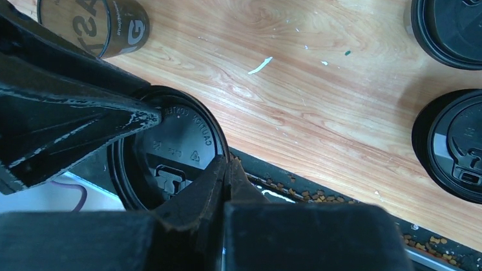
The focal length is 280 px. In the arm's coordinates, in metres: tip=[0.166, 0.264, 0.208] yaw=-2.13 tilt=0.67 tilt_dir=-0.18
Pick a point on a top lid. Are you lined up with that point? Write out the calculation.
Top lid: pixel (462, 2)
Going straight down, the gripper lands at: (280, 101)
Error right in the picture ≈ 0.128 m
Error up in the picture ≈ 0.086 m
Picture right, in the arm's axes = (cos(yaw), sin(yaw)) = (cos(-2.13), sin(-2.13)) = (-0.531, -0.848)
Picture up, in the arm's axes = (-sin(yaw), cos(yaw)) = (0.848, -0.531)
Move = error right · picture right + error up · picture up = 0.128 · (-0.531, -0.848) + 0.086 · (0.848, -0.531) = (0.005, -0.154) m
New position = tip + move = (0.166, 0.264) + (0.005, -0.154) = (0.171, 0.110) m
Length of the move = √(0.005² + (-0.154)²) = 0.154 m
Lined up (within 0.02 m)? 0.154 ≥ 0.02, so no
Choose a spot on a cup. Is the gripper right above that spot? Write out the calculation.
Cup: pixel (96, 17)
Going straight down, the gripper lands at: (280, 101)
Error right in the picture ≈ -0.175 m
Error up in the picture ≈ 0.092 m
Picture right, in the arm's axes = (cos(yaw), sin(yaw)) = (cos(-2.13), sin(-2.13)) = (-0.531, -0.848)
Picture up, in the arm's axes = (-sin(yaw), cos(yaw)) = (0.848, -0.531)
Move = error right · picture right + error up · picture up = -0.175 · (-0.531, -0.848) + 0.092 · (0.848, -0.531) = (0.171, 0.100) m
New position = tip + move = (0.166, 0.264) + (0.171, 0.100) = (0.337, 0.364) m
Length of the move = √(0.171² + 0.100²) = 0.198 m
Lined up (within 0.02 m)? 0.198 ≥ 0.02, so no
